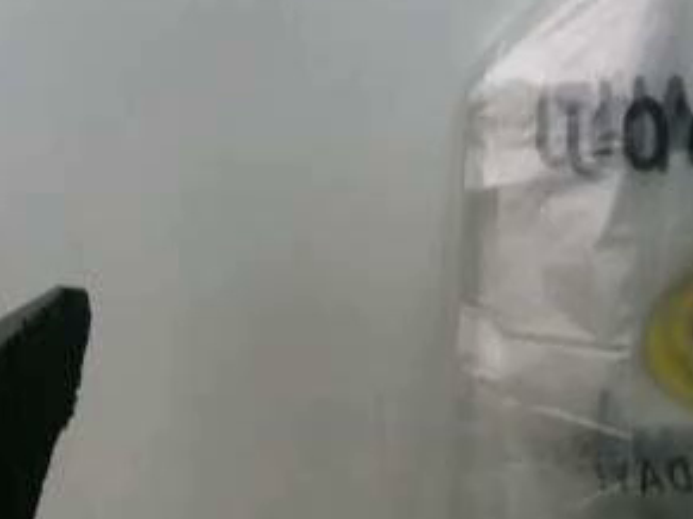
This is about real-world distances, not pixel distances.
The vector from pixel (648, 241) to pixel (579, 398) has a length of 7.8 centimetres.
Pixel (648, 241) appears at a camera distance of 44.7 centimetres.
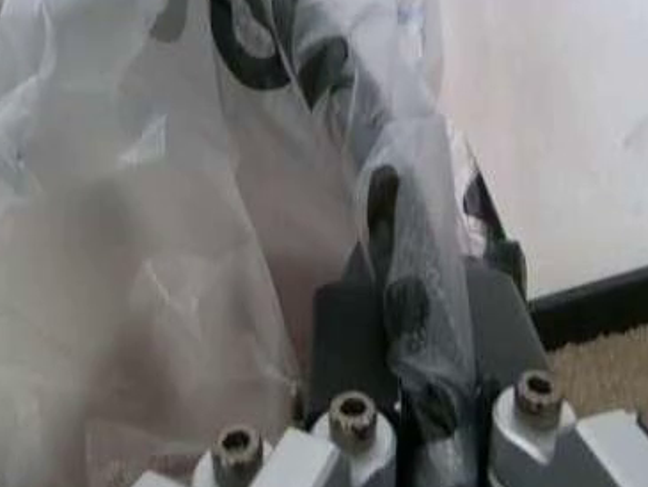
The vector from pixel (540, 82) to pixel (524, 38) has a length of 3.1 centimetres.
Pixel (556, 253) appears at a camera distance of 49.7 centimetres.
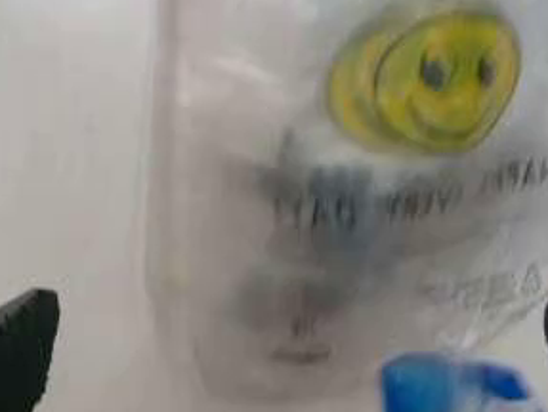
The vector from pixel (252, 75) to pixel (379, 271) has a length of 13.0 centimetres.
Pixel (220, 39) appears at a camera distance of 35.8 centimetres.
